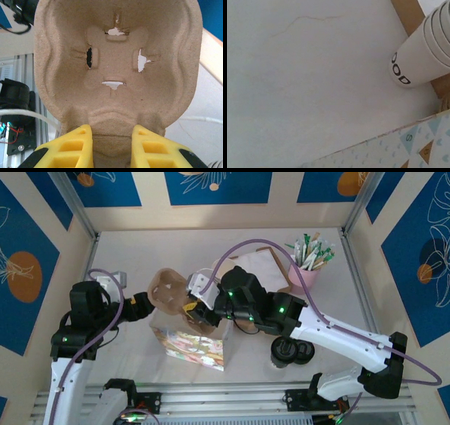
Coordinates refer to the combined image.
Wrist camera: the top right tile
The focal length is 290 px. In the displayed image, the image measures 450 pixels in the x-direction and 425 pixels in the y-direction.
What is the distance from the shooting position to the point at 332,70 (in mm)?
412

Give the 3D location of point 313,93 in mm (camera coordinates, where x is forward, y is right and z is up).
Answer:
(390, -32, -12)

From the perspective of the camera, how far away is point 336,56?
0.42 m

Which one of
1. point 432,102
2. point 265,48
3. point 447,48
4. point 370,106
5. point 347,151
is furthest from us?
point 432,102

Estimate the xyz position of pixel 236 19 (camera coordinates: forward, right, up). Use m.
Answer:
(0.386, -0.129, 0.082)

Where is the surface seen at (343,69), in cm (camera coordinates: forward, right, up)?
(42.0, 0.8, 2.2)

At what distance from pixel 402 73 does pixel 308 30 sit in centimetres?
15.0

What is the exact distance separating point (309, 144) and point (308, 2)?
211mm

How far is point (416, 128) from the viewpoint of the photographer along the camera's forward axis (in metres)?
0.15

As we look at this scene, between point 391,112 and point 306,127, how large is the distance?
131 mm

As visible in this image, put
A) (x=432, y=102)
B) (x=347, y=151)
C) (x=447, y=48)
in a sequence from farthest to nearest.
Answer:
(x=432, y=102) → (x=447, y=48) → (x=347, y=151)

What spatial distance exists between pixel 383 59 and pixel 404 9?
0.342 feet

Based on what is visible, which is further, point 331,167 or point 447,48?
point 447,48

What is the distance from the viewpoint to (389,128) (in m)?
0.41

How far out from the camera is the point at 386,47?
0.47 metres

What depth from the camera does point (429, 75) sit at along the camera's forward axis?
0.39 metres

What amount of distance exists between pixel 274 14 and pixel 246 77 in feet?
0.33

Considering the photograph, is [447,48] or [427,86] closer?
[447,48]

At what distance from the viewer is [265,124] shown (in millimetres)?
353

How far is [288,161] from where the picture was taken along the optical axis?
34.8 cm

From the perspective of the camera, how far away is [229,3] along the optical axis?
1.282 feet

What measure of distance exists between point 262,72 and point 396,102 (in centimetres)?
19.6

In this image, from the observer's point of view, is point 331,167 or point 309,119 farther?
point 309,119
